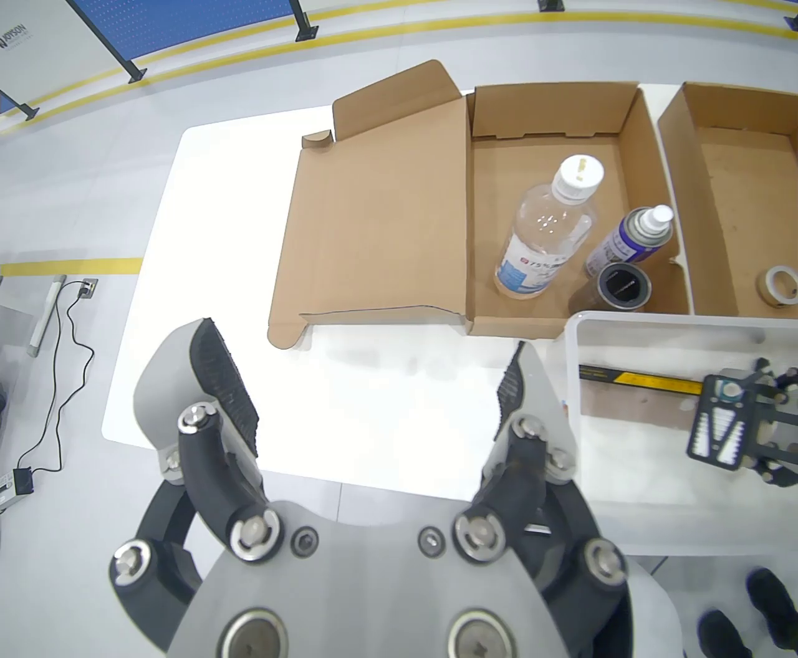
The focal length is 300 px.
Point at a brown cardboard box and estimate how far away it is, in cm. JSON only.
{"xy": [548, 113], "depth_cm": 38.3}
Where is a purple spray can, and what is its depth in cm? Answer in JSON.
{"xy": [626, 240], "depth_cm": 28.0}
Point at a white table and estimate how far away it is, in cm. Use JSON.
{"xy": [218, 187], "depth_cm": 51.7}
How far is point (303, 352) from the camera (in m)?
0.41
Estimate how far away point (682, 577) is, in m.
0.79
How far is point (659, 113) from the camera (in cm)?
39.1
